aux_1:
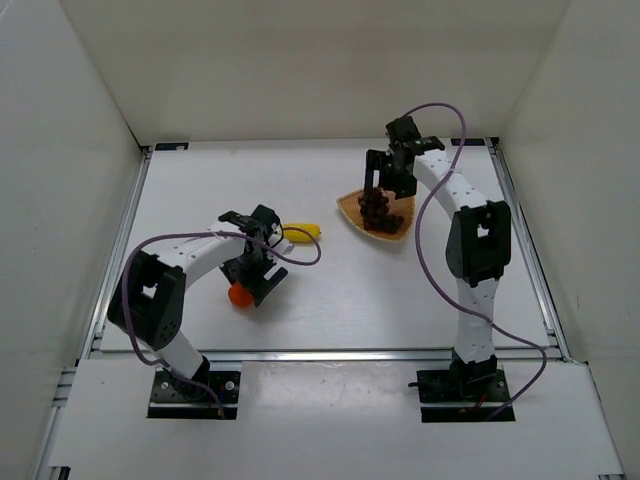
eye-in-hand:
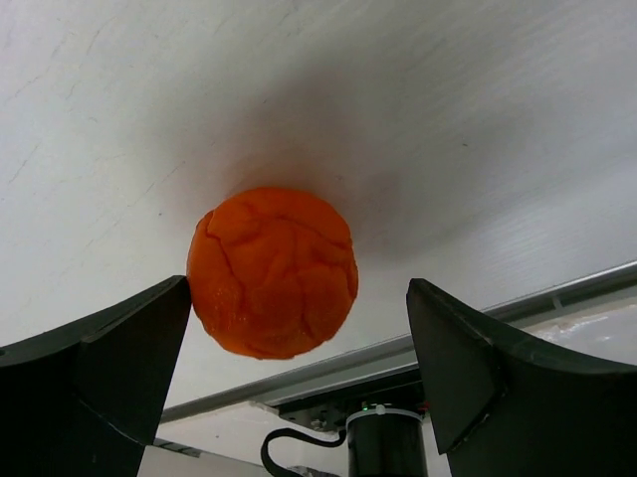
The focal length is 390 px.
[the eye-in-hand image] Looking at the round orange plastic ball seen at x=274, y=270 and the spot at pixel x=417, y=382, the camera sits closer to the round orange plastic ball seen at x=274, y=270.
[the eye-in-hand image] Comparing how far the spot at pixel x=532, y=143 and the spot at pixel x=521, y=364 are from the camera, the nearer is the spot at pixel x=521, y=364.
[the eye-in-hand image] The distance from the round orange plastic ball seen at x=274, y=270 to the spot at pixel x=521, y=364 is 3.2 in.
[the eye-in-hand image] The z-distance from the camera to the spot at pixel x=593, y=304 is 8.4 in.
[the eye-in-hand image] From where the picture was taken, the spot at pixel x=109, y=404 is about 3.7 in away.
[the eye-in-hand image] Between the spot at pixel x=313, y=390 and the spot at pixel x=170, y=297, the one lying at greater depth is the spot at pixel x=313, y=390.
